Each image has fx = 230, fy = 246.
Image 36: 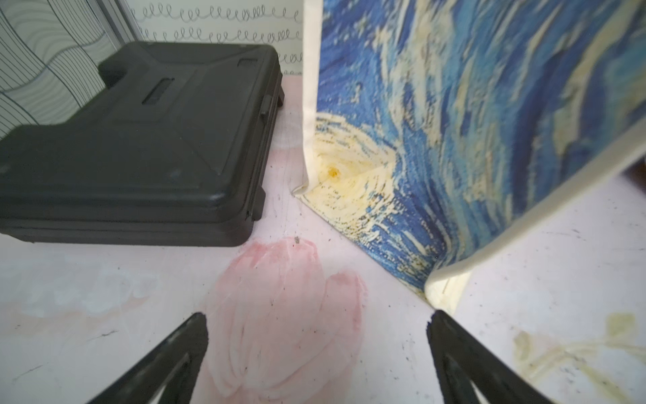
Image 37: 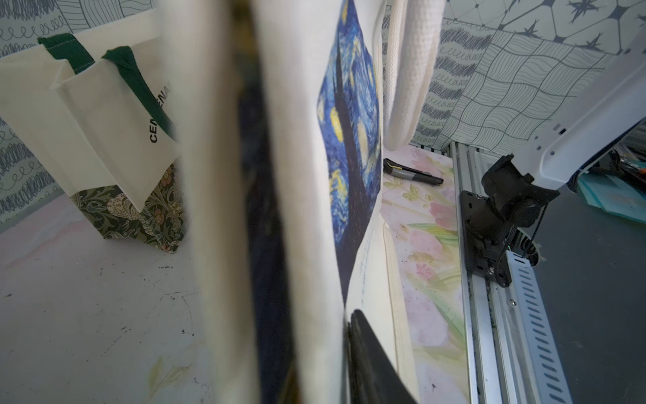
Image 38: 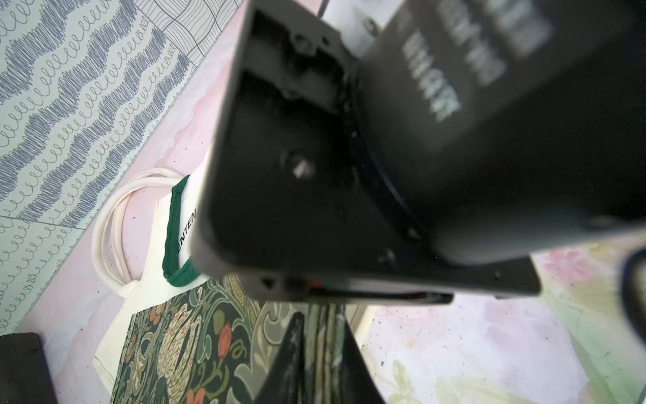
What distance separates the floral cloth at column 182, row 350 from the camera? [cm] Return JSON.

{"answer_cm": 22.4}

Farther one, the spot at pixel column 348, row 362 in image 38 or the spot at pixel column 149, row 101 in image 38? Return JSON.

{"answer": "spot at pixel column 149, row 101 in image 38"}

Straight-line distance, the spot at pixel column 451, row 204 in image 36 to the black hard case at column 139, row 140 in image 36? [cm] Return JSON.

{"answer_cm": 21.4}

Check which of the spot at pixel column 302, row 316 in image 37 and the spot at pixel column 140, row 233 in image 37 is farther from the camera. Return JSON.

{"answer": "spot at pixel column 140, row 233 in image 37"}

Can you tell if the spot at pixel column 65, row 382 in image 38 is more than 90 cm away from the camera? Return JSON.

{"answer": false}

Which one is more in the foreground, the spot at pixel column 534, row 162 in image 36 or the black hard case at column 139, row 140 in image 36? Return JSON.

{"answer": "spot at pixel column 534, row 162 in image 36"}

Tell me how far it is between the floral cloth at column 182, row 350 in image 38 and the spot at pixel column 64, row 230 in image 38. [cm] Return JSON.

{"answer_cm": 45.8}

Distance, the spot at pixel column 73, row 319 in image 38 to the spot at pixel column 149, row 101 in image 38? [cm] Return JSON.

{"answer_cm": 40.2}

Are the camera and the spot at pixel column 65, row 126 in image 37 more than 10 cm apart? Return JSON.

{"answer": true}

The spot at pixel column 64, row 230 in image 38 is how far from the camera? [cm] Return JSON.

{"answer_cm": 46.2}

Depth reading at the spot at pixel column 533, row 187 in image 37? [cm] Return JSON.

{"answer_cm": 32.2}

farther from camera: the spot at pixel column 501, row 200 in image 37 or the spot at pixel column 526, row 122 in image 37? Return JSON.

{"answer": "spot at pixel column 526, row 122 in image 37"}

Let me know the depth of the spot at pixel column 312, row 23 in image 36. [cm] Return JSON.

{"answer_cm": 11.2}

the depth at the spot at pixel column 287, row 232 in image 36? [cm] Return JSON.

{"answer_cm": 19.5}

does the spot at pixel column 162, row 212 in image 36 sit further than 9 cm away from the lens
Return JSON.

{"answer": true}

